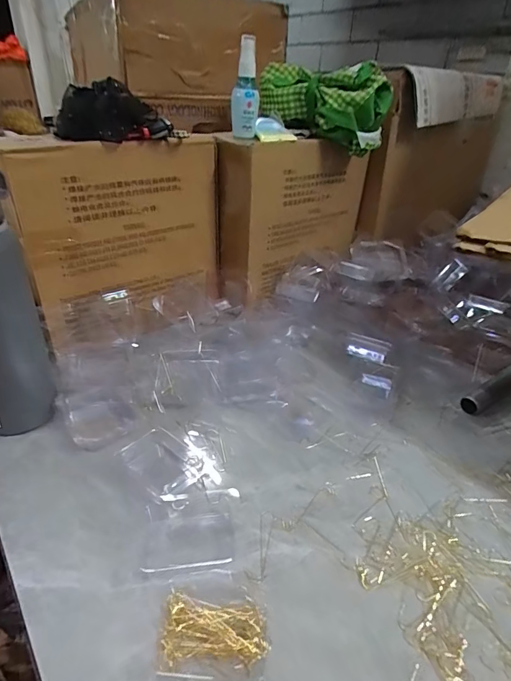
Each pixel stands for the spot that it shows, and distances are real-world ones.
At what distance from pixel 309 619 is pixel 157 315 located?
459 mm

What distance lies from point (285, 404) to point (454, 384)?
245mm

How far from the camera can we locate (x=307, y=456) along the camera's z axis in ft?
1.456

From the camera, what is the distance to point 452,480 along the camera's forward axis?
425mm

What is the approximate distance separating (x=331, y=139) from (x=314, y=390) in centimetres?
39.7

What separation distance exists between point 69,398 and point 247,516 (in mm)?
248

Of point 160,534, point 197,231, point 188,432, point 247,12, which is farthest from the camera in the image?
point 247,12

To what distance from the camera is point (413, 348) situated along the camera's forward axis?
612mm

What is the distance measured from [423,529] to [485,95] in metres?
0.797

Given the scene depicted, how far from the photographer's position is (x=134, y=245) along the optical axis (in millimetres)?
571

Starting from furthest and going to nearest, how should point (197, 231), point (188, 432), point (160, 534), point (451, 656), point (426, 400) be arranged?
1. point (197, 231)
2. point (426, 400)
3. point (188, 432)
4. point (160, 534)
5. point (451, 656)

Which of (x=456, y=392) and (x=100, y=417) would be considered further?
(x=456, y=392)

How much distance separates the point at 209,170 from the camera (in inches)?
23.89

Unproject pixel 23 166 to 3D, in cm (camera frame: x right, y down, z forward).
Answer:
(-24.6, -18.4, 43.2)

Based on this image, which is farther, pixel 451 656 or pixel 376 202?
pixel 376 202

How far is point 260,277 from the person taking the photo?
26.56 inches

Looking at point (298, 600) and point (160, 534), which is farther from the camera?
point (160, 534)

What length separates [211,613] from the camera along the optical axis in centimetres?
29.4

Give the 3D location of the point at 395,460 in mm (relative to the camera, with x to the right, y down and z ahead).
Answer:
(154, 132, 447)

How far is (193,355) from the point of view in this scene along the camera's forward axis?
1.738 ft

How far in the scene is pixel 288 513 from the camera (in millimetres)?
381

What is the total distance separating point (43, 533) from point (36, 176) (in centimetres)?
36.2

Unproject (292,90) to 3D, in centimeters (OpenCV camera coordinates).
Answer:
(5.8, -39.2, 63.9)
